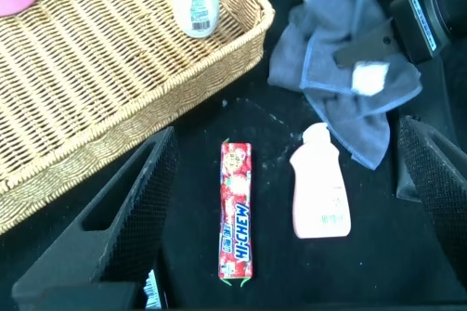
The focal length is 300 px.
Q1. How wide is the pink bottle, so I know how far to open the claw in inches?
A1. 2 inches

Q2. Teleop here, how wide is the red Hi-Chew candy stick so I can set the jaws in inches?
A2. 1 inch

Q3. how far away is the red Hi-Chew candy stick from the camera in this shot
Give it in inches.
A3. 11 inches

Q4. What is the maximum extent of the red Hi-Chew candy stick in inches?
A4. 5 inches

